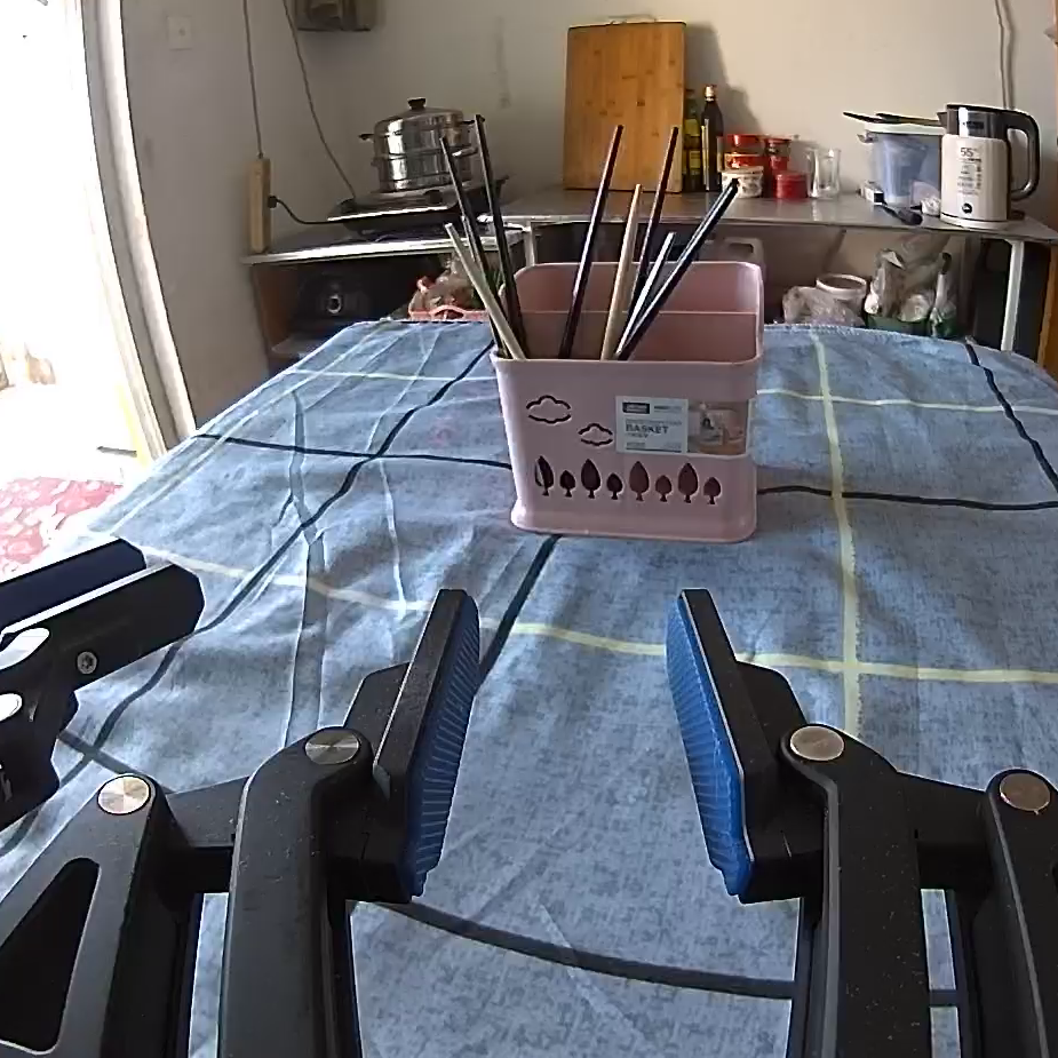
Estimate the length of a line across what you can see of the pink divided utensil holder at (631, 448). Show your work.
Real size ≈ 13.9 cm
Opposite edges: (500, 394), (752, 403)
Size in the image = √((752 - 500)² + (403 - 394)²) = 252 px
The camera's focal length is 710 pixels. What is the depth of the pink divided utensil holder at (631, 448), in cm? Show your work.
Depth = focal length · real size / size in the image = 710 · 13.9 / 252 = 39.2 cm
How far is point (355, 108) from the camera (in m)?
1.84
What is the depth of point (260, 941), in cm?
4.7
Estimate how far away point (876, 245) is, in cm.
161.4
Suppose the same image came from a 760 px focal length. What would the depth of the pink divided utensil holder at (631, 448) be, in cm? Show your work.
Depth = focal length · real size / size in the image = 760 · 13.9 / 252 = 41.9 cm
